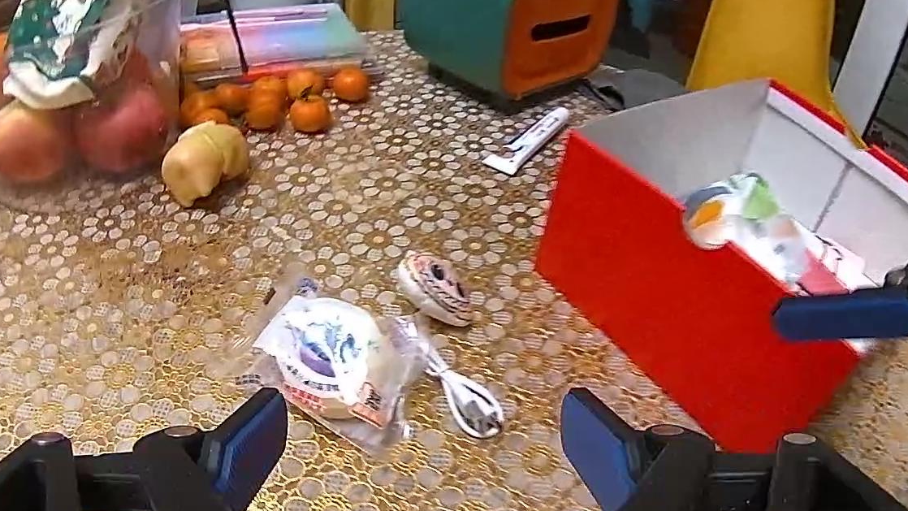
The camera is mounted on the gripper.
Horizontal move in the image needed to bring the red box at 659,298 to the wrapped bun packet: left.
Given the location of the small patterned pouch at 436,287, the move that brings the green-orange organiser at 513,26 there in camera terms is 70 mm left, 217 mm down and 162 mm back.
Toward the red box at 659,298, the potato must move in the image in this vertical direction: down.
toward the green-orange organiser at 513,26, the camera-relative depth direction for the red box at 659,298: farther
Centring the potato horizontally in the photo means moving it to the right.
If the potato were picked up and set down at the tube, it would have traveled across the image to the right.
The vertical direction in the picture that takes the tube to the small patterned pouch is down.
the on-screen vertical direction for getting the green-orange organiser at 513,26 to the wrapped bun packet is down
